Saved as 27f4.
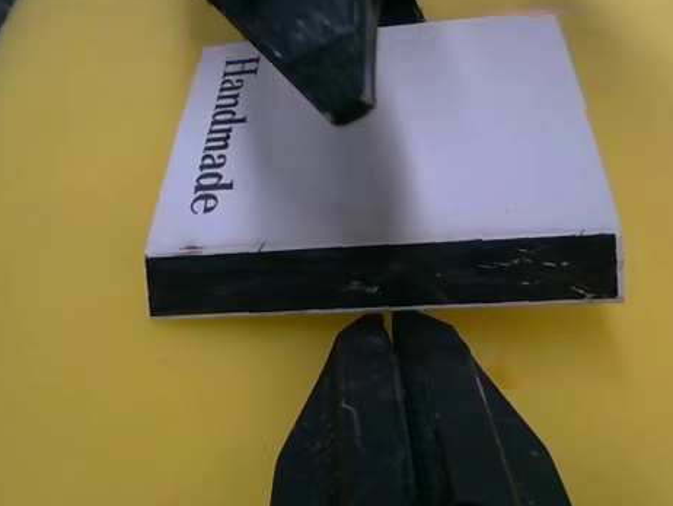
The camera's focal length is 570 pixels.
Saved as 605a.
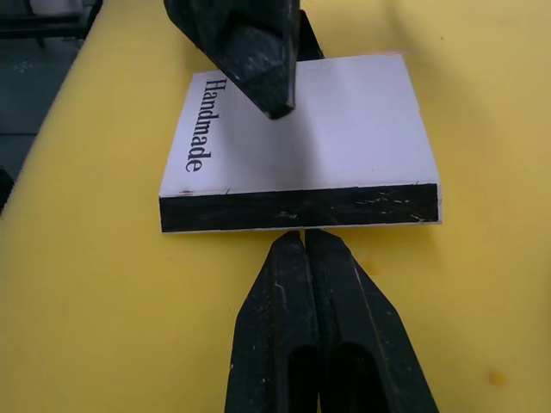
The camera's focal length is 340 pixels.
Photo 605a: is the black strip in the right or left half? right
